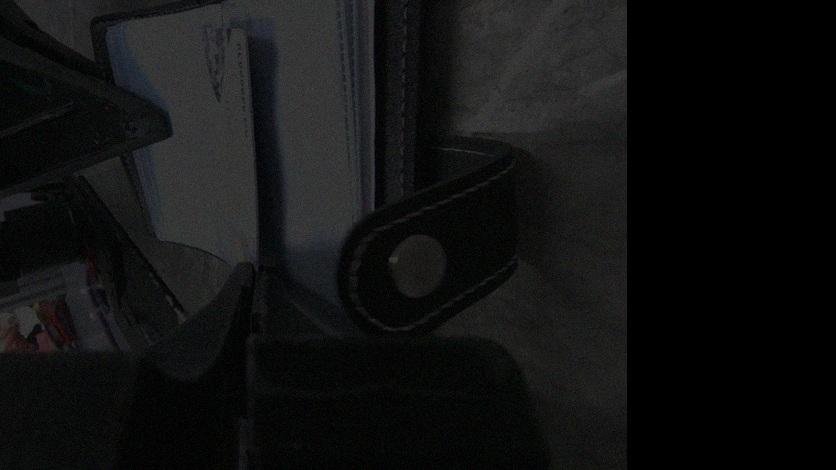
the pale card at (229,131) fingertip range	4.9 centimetres.
